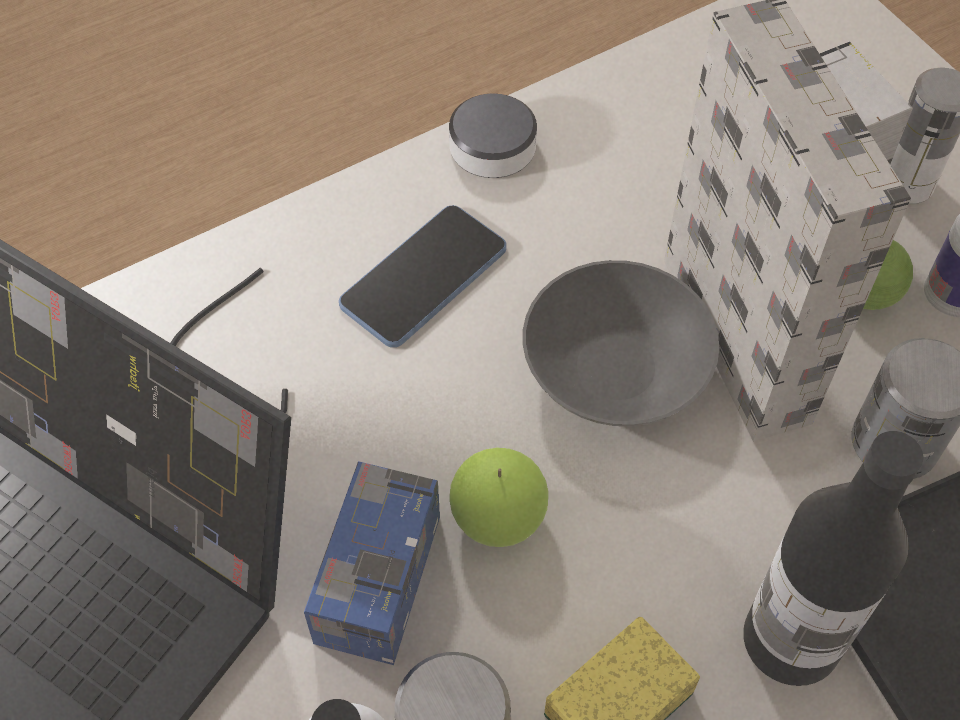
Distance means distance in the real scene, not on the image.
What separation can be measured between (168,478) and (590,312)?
1.314 ft

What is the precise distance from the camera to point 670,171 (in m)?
1.268

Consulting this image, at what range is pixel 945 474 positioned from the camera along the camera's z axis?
3.580 feet

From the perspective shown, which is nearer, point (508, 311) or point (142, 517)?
point (142, 517)

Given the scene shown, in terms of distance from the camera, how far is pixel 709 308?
1126mm

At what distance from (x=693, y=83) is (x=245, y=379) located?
55.1cm

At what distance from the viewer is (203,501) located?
3.202 feet

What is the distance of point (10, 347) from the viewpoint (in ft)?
3.317

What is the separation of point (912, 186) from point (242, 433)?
2.250 ft

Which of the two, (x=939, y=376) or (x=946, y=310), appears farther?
(x=946, y=310)

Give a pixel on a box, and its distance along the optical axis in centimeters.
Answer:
[374,563], 97.5 centimeters

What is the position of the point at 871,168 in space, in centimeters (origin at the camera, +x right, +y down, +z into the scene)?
(26.2, -12.8, 87.5)

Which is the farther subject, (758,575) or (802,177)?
(758,575)

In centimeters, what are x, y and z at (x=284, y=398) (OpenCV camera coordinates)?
(-16.8, 3.3, 112.4)

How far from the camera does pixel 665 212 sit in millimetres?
1241

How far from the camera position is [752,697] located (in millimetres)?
989

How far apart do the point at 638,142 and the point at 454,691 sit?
1.940 ft

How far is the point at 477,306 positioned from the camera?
118.2 centimetres

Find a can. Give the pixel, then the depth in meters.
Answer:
[913, 399], 1.002 meters
